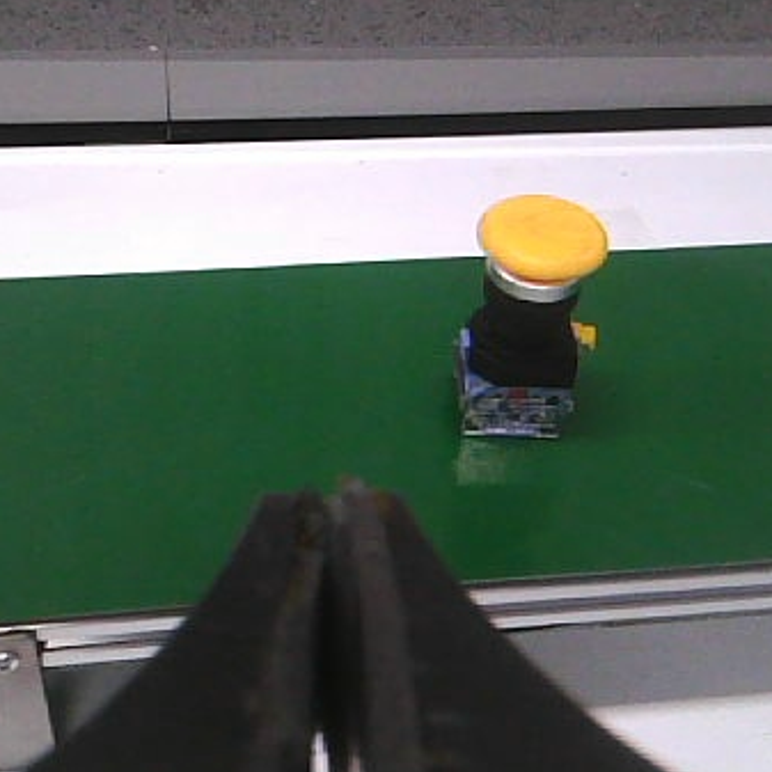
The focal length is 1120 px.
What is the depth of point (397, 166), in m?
0.61
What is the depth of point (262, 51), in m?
0.58
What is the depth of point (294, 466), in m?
0.35
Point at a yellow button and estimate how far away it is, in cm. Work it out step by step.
Pixel: (544, 239)
Opposite edges: (479, 239), (605, 239)
Size in the image = 605 − 479 = 126 px
True size ≈ 3.5 cm
Distance = focal length × true size ÷ size in the image = 1120 × 3.5 ÷ 126 = 31.1 cm
